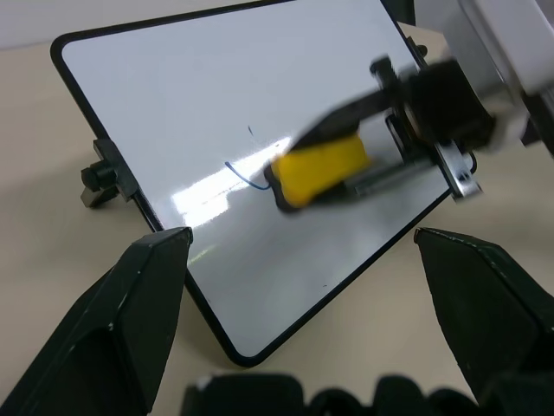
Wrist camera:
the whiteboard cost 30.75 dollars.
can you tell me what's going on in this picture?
a robot gripper is holding a yellow and black eraser over a whiteboard with some blue marker on it, seen from a camera with dark gripper fingers at the edges.

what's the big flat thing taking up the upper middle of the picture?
it's a whiteboard with a black frame.

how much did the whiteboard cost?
30.75 dollars

Report the depth value at the yellow eraser at pixel (322,169). (in centimetres) Answer in a sentence.
The yellow eraser at pixel (322,169) sits 19.4 cm from the camera.

